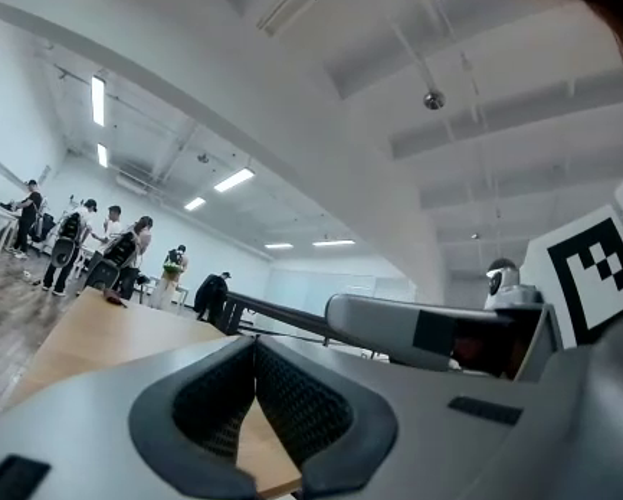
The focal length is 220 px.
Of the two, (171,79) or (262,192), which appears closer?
(171,79)

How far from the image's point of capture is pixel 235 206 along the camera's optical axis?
20.735 feet

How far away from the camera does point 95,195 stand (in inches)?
152.30

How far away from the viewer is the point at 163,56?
40.58 inches

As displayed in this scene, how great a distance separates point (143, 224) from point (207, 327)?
1820 mm

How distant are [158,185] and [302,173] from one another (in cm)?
519.4

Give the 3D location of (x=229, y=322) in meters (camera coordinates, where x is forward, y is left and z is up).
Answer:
(1.388, 0.542, -0.506)

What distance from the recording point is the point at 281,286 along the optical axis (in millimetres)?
6482

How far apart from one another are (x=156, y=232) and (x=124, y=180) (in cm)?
173.1

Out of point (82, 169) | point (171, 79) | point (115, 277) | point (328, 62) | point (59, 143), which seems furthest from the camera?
point (82, 169)

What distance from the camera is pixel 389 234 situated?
368.6cm

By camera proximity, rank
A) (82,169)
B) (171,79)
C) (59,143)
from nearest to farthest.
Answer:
(171,79) < (59,143) < (82,169)

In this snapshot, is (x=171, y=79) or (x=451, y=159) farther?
(x=451, y=159)

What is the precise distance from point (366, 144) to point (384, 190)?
0.819 meters

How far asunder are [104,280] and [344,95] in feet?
12.328

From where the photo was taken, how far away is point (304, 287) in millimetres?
6383

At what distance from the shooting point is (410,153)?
3.422 m

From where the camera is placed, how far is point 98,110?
1.983 m

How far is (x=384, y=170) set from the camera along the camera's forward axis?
3.558m

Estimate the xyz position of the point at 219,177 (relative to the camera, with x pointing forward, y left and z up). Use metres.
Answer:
(5.080, 2.337, 1.882)

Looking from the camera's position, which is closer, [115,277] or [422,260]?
[115,277]

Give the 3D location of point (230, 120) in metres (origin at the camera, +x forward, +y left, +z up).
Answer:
(1.521, 0.623, 1.077)

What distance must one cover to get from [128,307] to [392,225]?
12.390 ft
